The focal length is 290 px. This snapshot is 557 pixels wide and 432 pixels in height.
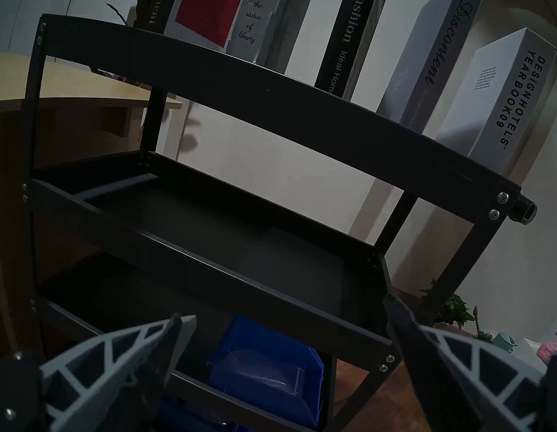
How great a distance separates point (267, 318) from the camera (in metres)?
0.39

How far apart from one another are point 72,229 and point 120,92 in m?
0.40

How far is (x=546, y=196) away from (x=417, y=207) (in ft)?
2.51

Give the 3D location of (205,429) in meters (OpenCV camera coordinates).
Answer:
(-0.165, 0.470, 0.569)

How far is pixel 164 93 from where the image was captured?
692 millimetres

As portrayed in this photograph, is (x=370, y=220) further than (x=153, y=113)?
Yes

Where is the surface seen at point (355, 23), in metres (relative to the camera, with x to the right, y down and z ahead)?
(0.082, -0.211, 0.301)

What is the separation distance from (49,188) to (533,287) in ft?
7.76

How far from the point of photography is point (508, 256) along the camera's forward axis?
1.57 m

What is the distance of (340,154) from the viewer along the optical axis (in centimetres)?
30.7

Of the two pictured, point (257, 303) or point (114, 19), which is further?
point (114, 19)

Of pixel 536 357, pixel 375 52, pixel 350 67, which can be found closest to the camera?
pixel 350 67

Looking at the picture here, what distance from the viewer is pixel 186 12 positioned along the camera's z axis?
0.42 m

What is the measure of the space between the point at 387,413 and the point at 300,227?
0.86m

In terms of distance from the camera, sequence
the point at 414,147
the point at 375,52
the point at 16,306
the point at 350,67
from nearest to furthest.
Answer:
the point at 414,147, the point at 350,67, the point at 16,306, the point at 375,52

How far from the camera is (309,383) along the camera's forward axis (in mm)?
590

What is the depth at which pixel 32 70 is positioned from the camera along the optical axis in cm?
36.6

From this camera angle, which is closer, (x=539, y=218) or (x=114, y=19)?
(x=539, y=218)

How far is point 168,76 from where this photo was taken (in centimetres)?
32.7

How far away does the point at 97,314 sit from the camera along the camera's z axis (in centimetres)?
55.5

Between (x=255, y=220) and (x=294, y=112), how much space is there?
16.78 inches

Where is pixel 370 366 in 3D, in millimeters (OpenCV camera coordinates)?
(130, 211, 376)

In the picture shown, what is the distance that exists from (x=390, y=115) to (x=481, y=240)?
0.599ft
